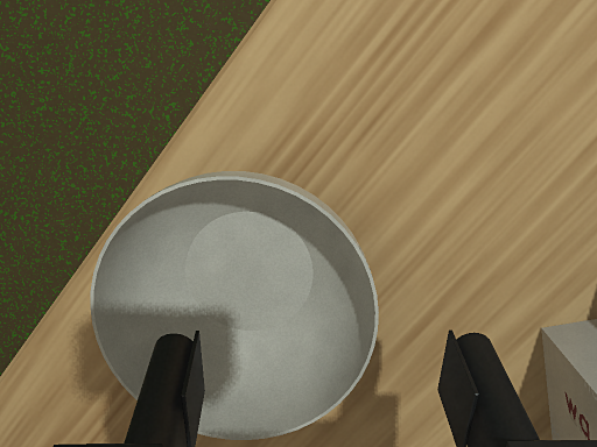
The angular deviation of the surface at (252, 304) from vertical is 90 degrees.
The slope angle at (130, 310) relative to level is 67 degrees.
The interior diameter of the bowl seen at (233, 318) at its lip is 96 mm.
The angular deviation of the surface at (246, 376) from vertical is 35 degrees.
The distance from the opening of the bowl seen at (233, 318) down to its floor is 41 mm.
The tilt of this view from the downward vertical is 17 degrees.
